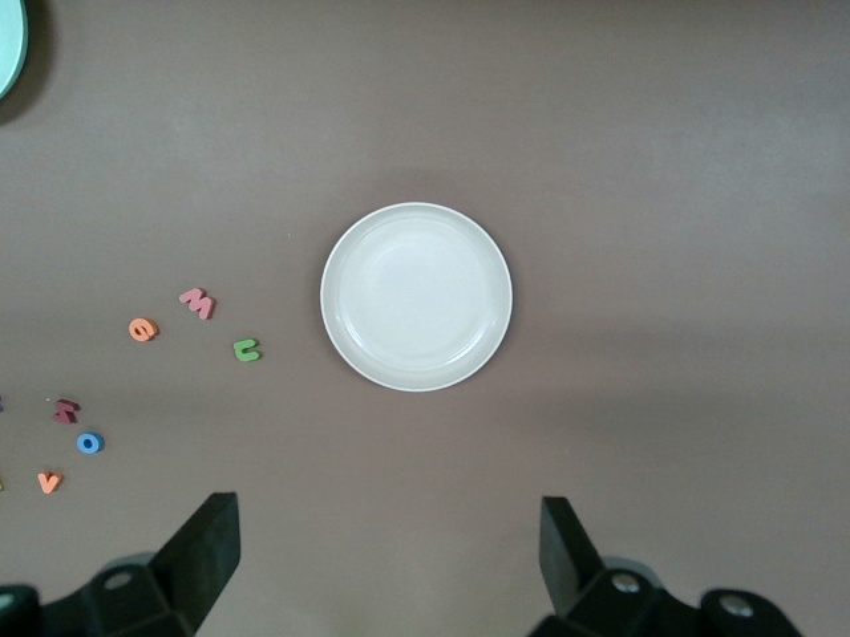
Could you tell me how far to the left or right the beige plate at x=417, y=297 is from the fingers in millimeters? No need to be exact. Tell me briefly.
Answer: For the beige plate: 3 mm right.
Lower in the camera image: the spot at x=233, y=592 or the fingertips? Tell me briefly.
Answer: In the camera image, the spot at x=233, y=592 appears lower than the fingertips.
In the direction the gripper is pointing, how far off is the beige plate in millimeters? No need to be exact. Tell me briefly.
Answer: Roughly 398 mm.
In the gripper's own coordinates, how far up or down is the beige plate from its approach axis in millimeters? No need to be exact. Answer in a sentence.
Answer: Shift 38 mm up to line up.
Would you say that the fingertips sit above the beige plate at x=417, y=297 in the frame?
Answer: No.
